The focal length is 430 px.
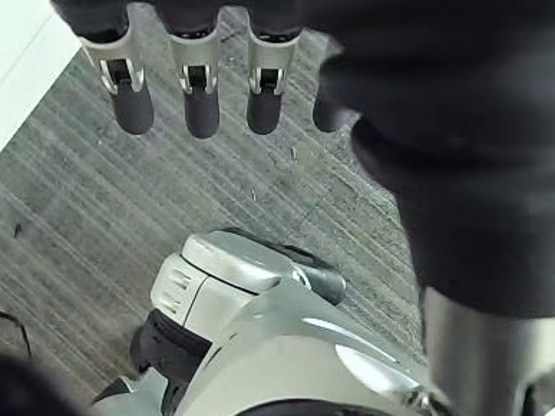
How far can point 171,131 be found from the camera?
66.0 centimetres

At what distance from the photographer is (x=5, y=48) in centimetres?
43.5

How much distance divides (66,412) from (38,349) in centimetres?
77.2

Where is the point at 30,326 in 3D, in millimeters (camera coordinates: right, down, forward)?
(-389, 185, 696)

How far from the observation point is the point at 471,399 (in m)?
0.080

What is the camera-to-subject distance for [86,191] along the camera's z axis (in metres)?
0.677

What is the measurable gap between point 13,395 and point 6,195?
0.760 m

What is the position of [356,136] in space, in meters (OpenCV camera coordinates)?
(0.013, -0.012, 0.072)

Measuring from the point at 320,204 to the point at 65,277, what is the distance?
41.5cm

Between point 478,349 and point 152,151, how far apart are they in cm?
64.3

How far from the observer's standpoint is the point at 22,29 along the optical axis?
0.436m

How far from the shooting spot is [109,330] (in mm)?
687

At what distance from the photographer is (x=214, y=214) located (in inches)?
26.20

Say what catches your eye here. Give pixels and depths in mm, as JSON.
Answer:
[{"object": "dark ribbed cover", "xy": [469, 5], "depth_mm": 48}]

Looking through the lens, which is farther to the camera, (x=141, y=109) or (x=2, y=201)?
(x=2, y=201)

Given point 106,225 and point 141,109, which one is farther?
point 106,225

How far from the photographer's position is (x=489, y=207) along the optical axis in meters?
0.061
